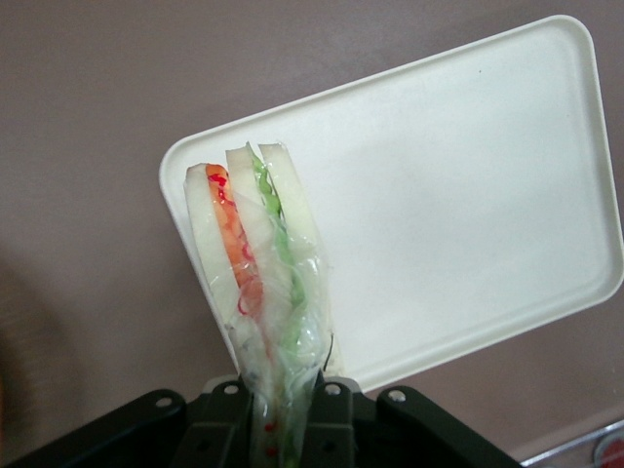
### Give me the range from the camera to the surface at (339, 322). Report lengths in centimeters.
About 35.0 cm.

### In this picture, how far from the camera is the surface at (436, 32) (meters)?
It's 0.315 m away.

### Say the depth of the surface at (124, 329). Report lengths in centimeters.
It's roughly 33.2 cm from the lens.

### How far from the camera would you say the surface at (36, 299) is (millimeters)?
About 318 mm from the camera.

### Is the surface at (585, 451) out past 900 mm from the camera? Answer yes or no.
no

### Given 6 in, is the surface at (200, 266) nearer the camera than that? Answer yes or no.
no

